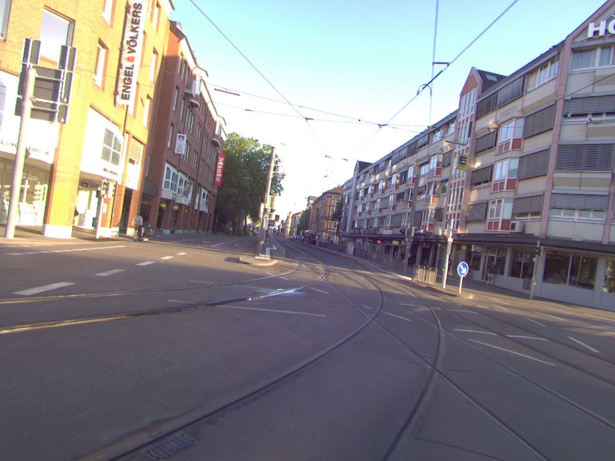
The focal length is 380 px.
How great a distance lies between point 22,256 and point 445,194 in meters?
37.0

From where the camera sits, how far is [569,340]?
8865mm

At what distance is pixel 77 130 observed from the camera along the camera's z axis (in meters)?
19.0

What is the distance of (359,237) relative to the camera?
69831 mm

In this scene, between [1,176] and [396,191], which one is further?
[396,191]

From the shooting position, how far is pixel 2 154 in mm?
17662

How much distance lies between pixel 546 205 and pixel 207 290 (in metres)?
23.4

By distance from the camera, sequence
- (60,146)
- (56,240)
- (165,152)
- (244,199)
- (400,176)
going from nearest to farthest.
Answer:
(56,240), (60,146), (165,152), (400,176), (244,199)

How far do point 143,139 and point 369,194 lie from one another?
46.9m

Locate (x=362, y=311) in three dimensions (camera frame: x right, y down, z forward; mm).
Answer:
(1334, 1875, 9011)

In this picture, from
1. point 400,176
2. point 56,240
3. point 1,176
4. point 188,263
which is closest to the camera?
point 188,263

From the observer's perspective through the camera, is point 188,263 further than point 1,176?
No

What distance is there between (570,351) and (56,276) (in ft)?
36.1

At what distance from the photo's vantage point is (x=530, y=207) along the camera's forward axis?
2573 centimetres

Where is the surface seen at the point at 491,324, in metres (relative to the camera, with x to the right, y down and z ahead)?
(4.87, 2.39, 9.79)

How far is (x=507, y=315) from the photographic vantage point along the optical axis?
12.0 m

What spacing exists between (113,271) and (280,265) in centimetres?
961

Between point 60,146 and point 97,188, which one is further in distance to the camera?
point 97,188

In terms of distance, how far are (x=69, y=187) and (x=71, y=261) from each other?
9529 millimetres

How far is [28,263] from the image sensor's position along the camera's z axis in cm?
971

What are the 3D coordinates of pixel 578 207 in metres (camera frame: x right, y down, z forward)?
(16.81, -1.37, 22.82)

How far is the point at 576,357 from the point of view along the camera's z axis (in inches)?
278

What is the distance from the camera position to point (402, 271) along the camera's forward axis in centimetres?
2761
